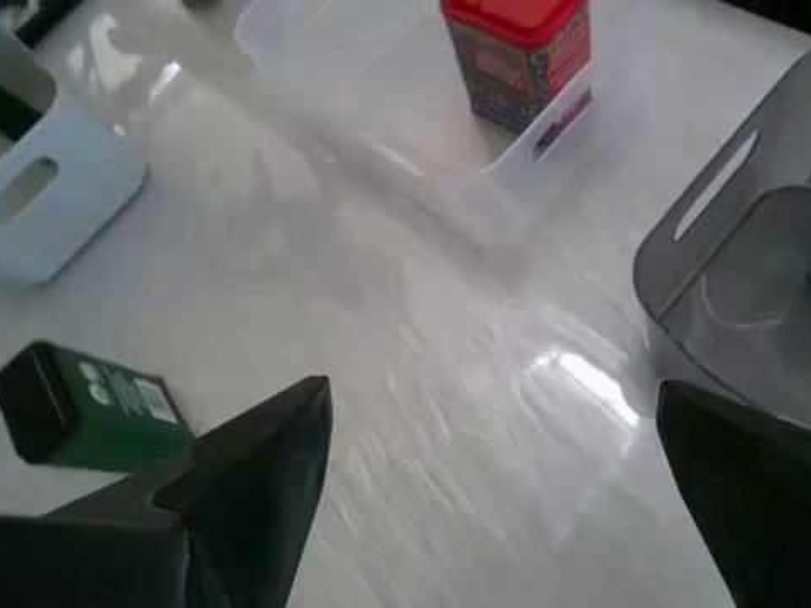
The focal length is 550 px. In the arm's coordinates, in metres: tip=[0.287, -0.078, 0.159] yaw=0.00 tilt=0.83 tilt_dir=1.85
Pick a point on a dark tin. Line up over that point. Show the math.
Dark tin: at (85, 406)
Going straight down, the gripper lands at: (571, 489)
Error right in the image ≈ -0.208 m
Error up in the image ≈ 0.033 m
Image right, in the arm's axes = (cos(yaw), sin(yaw)) = (cos(0.00), sin(0.00)) = (1.000, 0.000)
Image up, in the arm's axes = (-sin(yaw), cos(yaw)) = (0.000, 1.000)
Move = error right · image right + error up · image up = -0.208 · (1.000, 0.000) + 0.033 · (0.000, 1.000) = (-0.208, 0.033) m
Goal = tip + move = (0.287, -0.078) + (-0.208, 0.033) = (0.079, -0.045) m
Length of the move = √((-0.208)² + 0.033²) = 0.211 m
Lined up already (within 0.02 m)? 0.211 ≥ 0.02, so no
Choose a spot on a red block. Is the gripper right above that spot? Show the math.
Red block: at (516, 61)
Going straight down, the gripper lands at: (571, 489)
Error right in the image ≈ -0.003 m
Error up in the image ≈ 0.190 m
Image right, in the arm's axes = (cos(yaw), sin(yaw)) = (cos(0.00), sin(0.00)) = (1.000, 0.000)
Image up, in the arm's axes = (-sin(yaw), cos(yaw)) = (0.000, 1.000)
Move = error right · image right + error up · image up = -0.003 · (1.000, 0.000) + 0.190 · (0.000, 1.000) = (-0.003, 0.190) m
Goal = tip + move = (0.287, -0.078) + (-0.003, 0.190) = (0.284, 0.112) m
Length of the move = √((-0.003)² + 0.190²) = 0.190 m
Lined up (within 0.02 m)? 0.190 ≥ 0.02, so no
